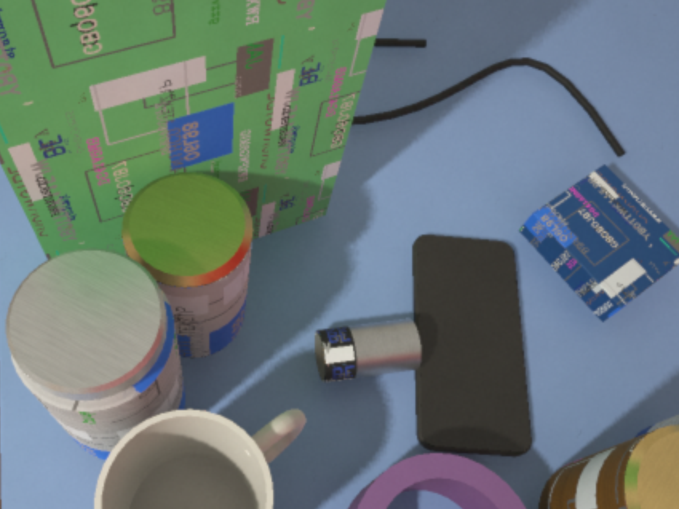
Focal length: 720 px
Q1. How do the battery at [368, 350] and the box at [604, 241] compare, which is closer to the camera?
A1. The battery

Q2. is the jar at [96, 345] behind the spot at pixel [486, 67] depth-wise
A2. No

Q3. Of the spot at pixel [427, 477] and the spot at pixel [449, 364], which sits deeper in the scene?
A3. The spot at pixel [449, 364]

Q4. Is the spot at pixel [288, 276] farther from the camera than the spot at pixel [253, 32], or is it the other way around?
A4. The spot at pixel [288, 276]

